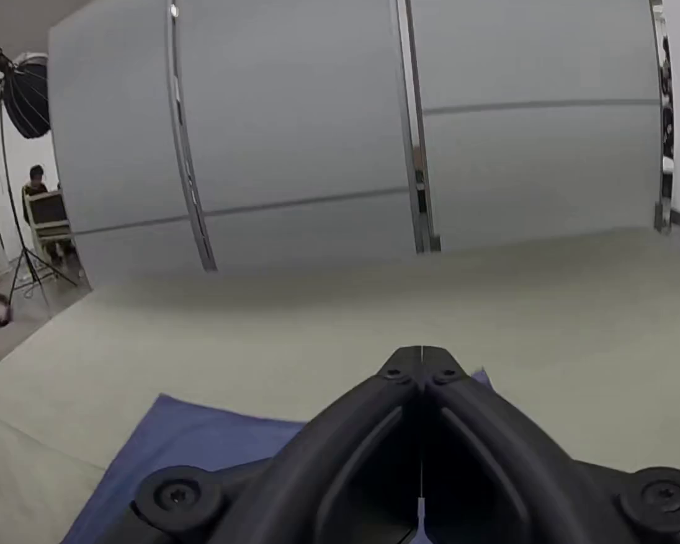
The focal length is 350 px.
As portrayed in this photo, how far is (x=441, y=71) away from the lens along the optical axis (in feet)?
3.70

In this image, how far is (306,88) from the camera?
125.0 cm

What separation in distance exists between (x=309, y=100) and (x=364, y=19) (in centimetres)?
38.6

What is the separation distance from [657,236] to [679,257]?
0.549 ft

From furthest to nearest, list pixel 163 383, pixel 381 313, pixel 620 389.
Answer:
pixel 381 313
pixel 163 383
pixel 620 389

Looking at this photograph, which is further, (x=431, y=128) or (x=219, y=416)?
(x=431, y=128)

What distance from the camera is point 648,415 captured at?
1.105 ft

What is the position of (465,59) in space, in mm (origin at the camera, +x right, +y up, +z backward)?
(444, 793, -1091)

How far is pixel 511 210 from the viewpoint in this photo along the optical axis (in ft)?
4.27

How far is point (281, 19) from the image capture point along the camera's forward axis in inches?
45.34

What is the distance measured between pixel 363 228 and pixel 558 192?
0.84 meters

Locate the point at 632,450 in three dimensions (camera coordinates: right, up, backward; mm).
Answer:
(343, -251, -308)

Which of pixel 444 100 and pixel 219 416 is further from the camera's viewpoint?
pixel 444 100

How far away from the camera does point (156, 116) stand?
1380mm

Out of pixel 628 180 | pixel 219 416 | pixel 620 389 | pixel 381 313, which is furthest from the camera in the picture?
pixel 628 180

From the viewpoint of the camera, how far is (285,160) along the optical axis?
1.38m

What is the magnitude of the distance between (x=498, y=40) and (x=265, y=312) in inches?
49.19

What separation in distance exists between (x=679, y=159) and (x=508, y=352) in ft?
6.96

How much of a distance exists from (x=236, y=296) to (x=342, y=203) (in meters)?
0.62

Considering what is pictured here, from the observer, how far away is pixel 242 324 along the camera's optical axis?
0.84 m

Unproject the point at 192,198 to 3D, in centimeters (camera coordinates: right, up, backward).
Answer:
(-67.6, 30.0, -150.9)

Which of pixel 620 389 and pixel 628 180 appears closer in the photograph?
pixel 620 389

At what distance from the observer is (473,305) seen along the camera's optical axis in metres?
0.73
